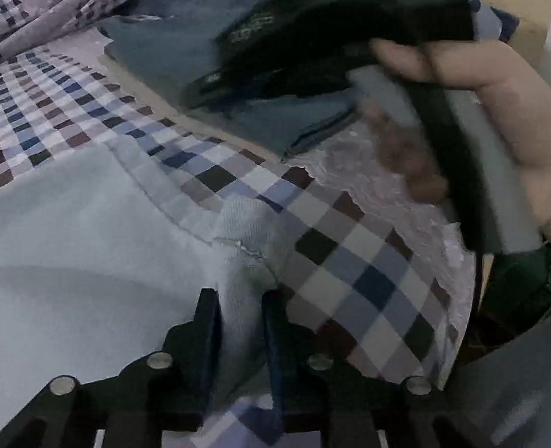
[request] Which is nearer to us in this shot, the folded blue-grey garment @ (261, 117) or the pale blue garment @ (0, 273)? Format: JSON
[reply] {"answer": "pale blue garment"}
[request] Which one is deeper in the image, the checked bed sheet @ (48, 117) or point (410, 11)? Format: JSON
[reply] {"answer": "checked bed sheet @ (48, 117)"}
[request] Checking: how far is point (124, 114) from my camera right now (centimetres)? Format: JSON
[reply] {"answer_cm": 34.5}
